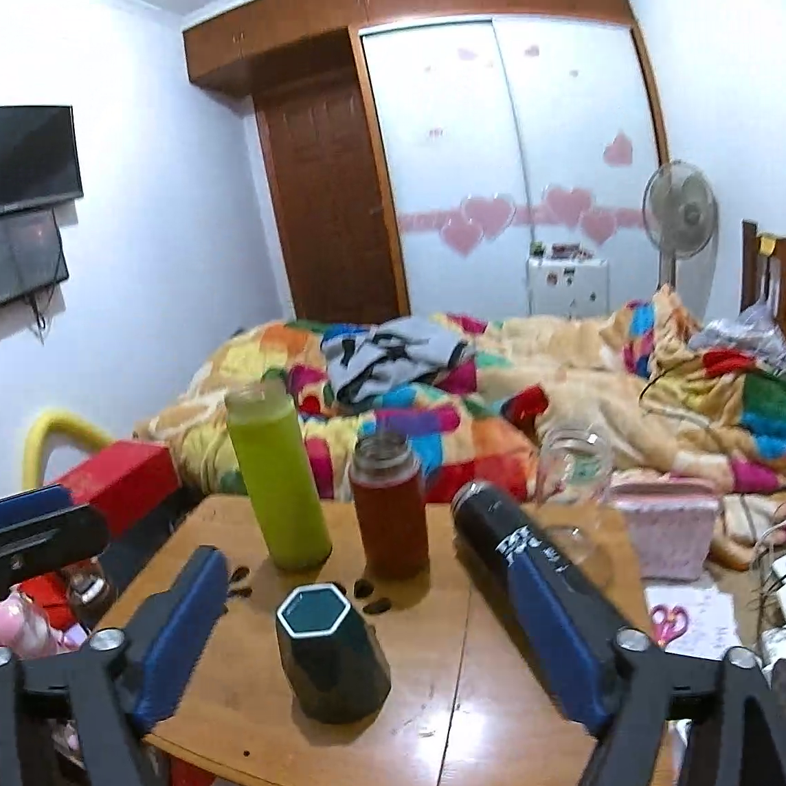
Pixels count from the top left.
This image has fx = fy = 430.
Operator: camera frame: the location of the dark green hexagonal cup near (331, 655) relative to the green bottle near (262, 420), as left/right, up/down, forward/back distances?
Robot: Right by 6.3 cm, down by 14.5 cm and back by 10.6 cm.
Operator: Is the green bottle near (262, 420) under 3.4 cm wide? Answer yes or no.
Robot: No.
